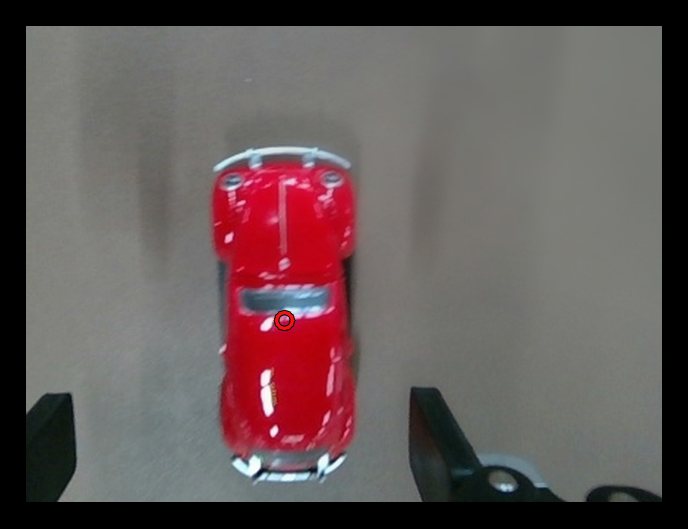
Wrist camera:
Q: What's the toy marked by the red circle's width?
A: 39 millimeters
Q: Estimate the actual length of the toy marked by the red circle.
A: 114 millimeters
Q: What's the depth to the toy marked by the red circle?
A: 167 millimeters
